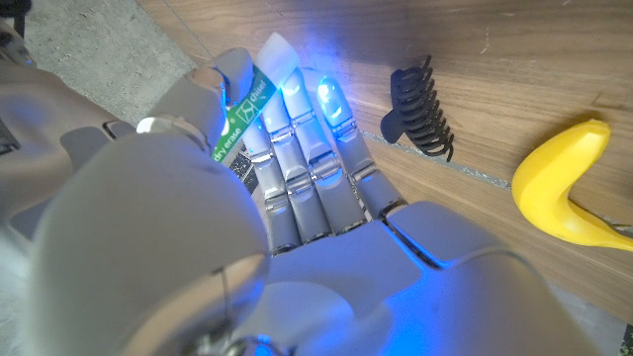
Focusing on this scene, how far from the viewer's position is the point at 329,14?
222 millimetres

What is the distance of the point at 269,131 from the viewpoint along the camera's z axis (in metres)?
0.144

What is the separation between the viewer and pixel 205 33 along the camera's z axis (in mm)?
475

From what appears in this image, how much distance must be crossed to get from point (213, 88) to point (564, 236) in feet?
1.096

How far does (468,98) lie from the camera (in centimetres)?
20.0

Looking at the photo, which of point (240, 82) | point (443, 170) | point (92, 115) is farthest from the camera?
point (443, 170)

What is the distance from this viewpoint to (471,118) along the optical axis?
0.708 feet

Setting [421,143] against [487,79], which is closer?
[487,79]

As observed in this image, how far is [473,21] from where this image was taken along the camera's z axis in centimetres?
15.0

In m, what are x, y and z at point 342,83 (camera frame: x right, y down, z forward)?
(0.043, -0.125, 0.303)

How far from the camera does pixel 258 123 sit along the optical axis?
147mm

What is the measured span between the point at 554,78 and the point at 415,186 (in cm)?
29.9

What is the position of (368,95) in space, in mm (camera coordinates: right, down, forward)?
(75, -106, 290)

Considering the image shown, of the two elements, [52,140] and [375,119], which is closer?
[52,140]

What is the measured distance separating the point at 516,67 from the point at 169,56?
0.861 metres

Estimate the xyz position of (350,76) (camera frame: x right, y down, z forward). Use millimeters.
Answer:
(50, -125, 282)

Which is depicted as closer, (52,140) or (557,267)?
(52,140)

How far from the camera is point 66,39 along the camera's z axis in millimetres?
551

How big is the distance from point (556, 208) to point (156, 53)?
3.048 feet

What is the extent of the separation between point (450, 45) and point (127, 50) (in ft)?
2.701

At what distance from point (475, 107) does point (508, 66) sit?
1.82 inches

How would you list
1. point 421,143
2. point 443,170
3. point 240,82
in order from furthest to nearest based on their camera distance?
point 443,170 > point 421,143 > point 240,82

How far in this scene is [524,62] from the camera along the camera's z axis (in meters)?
0.150
